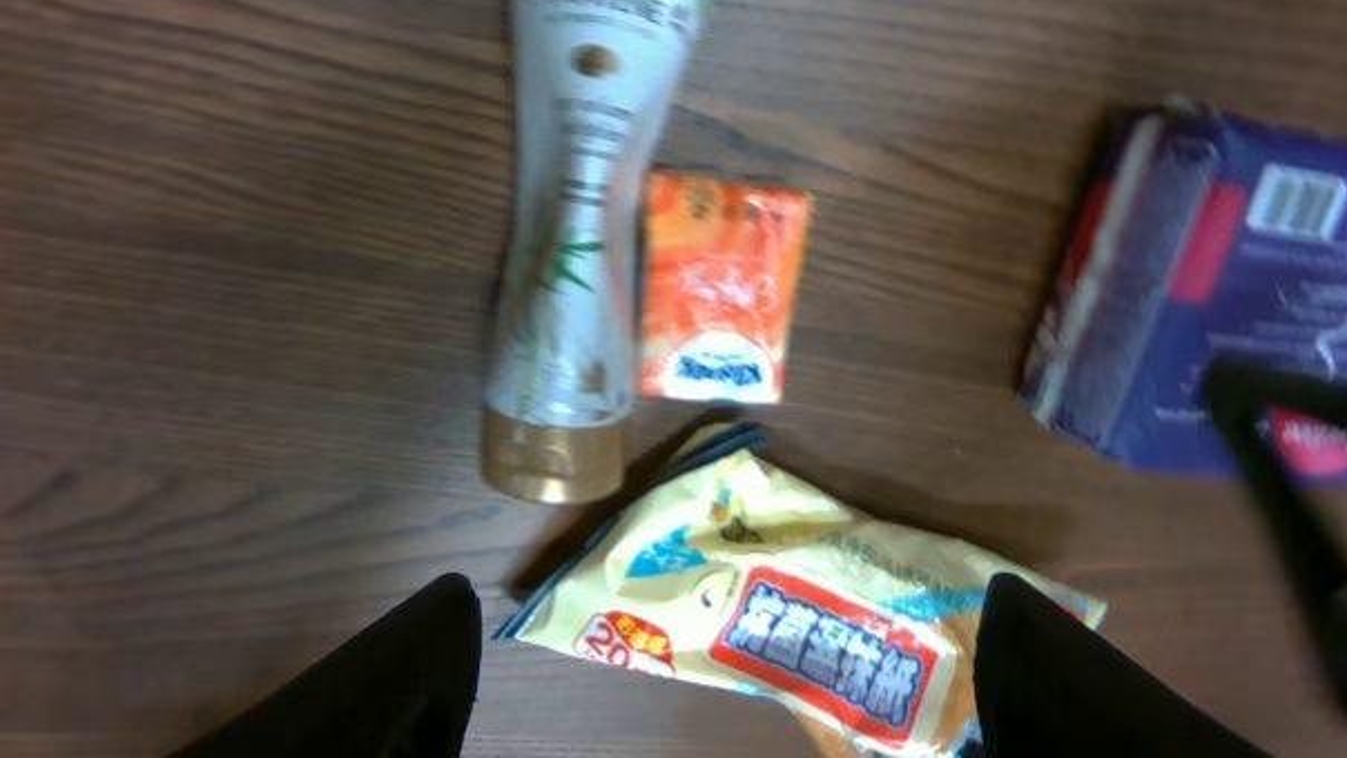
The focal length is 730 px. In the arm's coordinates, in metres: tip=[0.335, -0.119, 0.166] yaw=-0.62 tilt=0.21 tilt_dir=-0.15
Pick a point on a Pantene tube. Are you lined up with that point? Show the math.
Pantene tube: at (607, 10)
Where the gripper would land: (631, 314)
Error right in the picture ~ -0.004 m
Error up in the picture ~ 0.083 m
Picture right, in the arm's axes = (cos(yaw), sin(yaw)) = (cos(-0.62), sin(-0.62)) = (0.814, -0.581)
Picture up, in the arm's axes = (-sin(yaw), cos(yaw)) = (0.581, 0.814)
Move = error right * picture right + error up * picture up = -0.004 * (0.814, -0.581) + 0.083 * (0.581, 0.814) = (0.045, 0.070) m
Goal = tip + move = (0.335, -0.119) + (0.045, 0.070) = (0.380, -0.049) m
Distance to move = sqrt(0.045**2 + 0.070**2) = 0.083 m
Lined up (within 0.02 m)? 0.083 >= 0.02, so no
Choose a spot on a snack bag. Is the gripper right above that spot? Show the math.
Snack bag: at (725, 230)
Where the gripper would land: (631, 314)
Error right in the picture ~ 0.030 m
Error up in the picture ~ 0.023 m
Picture right, in the arm's axes = (cos(yaw), sin(yaw)) = (cos(-0.62), sin(-0.62)) = (0.814, -0.581)
Picture up, in the arm's axes = (-sin(yaw), cos(yaw)) = (0.581, 0.814)
Move = error right * picture right + error up * picture up = 0.030 * (0.814, -0.581) + 0.023 * (0.581, 0.814) = (0.038, 0.001) m
Goal = tip + move = (0.335, -0.119) + (0.038, 0.001) = (0.373, -0.118) m
Distance to move = sqrt(0.038**2 + 0.001**2) = 0.038 m
Lined up (within 0.02 m)? 0.038 >= 0.02, so no
